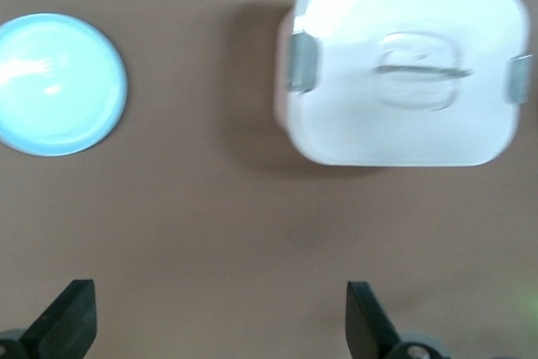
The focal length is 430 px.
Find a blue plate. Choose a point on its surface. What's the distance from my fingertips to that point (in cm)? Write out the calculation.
Where the fingertips would meet: pixel (220, 305), depth ≈ 16.4 cm
Blue plate: pixel (47, 79), depth ≈ 56.5 cm
Ahead = object depth - fingertip depth = 56.5 - 16.4 = 40.1 cm
Right of the fingertips ≈ -25.6 cm
Down from the fingertips ≈ -14.8 cm
Total distance = √(ahead² + right² + down²) = √(40.1² + (-25.6)² + (-14.8)²) = 49.8 cm
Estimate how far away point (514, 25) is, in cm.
55.8
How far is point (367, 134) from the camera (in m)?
0.525
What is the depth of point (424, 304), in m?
0.770
